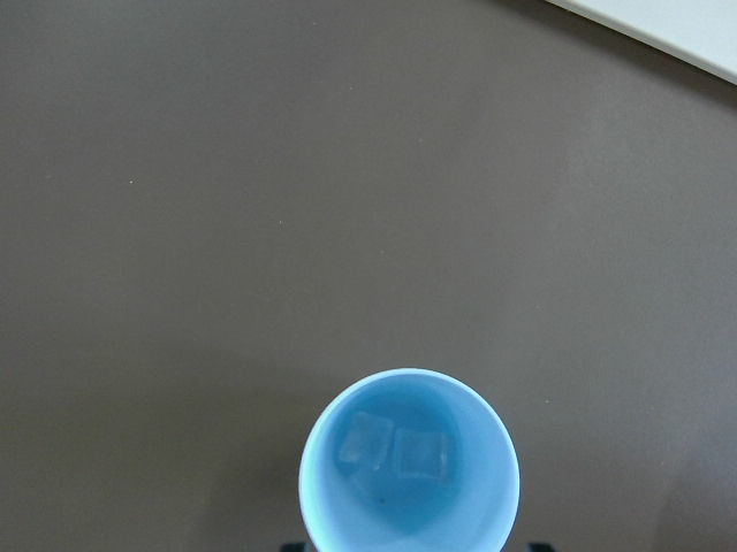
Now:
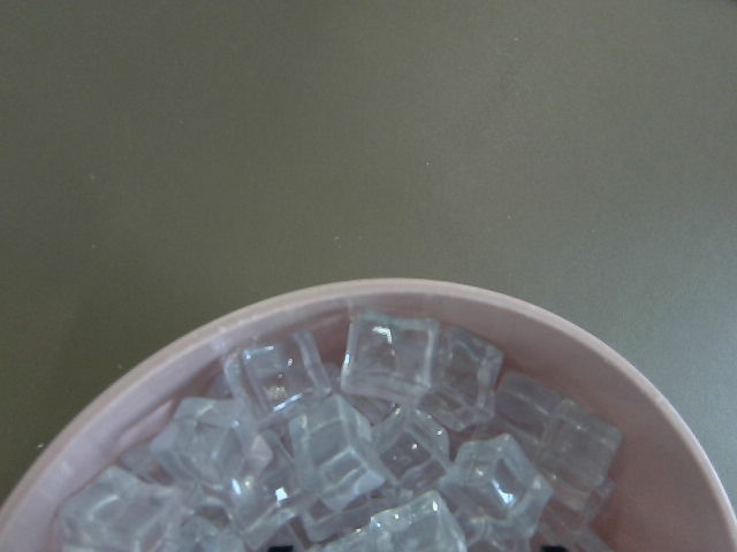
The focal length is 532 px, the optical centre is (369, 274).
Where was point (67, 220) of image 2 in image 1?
[642, 444]
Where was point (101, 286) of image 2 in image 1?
[675, 496]
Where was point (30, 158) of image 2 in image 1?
[610, 397]
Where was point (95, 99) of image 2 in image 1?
[645, 347]
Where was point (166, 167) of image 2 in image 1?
[704, 395]
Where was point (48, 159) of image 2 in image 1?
[622, 397]
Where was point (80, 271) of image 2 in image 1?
[658, 485]
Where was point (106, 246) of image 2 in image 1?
[673, 463]
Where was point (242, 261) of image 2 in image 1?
out of view
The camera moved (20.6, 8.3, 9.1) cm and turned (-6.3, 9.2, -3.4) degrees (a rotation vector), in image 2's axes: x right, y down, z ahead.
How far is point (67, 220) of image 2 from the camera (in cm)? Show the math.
In image 1: (642, 444)
Lens distortion: small
With the camera's turn undone = (642, 444) rotated by (6.3, -9.2, 3.4) degrees = (528, 385)
Disparity in x = 528 - 67 = 461 px
Pixels from centre = 528 - 369 = 159 px
Depth = (focal length × move right - pixels from centre × move ahead) / disparity = (532 × 20.6 - 159 × 9.1) / 461 = (10959.2 - 1446.9) / 461 = 9512.3 / 461 = 20.6 cm
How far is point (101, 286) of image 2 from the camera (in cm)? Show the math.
In image 1: (675, 496)
Lens distortion: small
With the camera's turn undone = (675, 496) rotated by (6.3, -9.2, 3.4) degrees = (551, 430)
Disparity in x = 551 - 101 = 450 px
Pixels from centre = 551 - 369 = 182 px
Depth = (focal length × move right - pixels from centre × move ahead) / disparity = (532 × 20.6 - 182 × 9.1) / 450 = (10959.2 - 1656.2) / 450 = 9303 / 450 = 20.7 cm
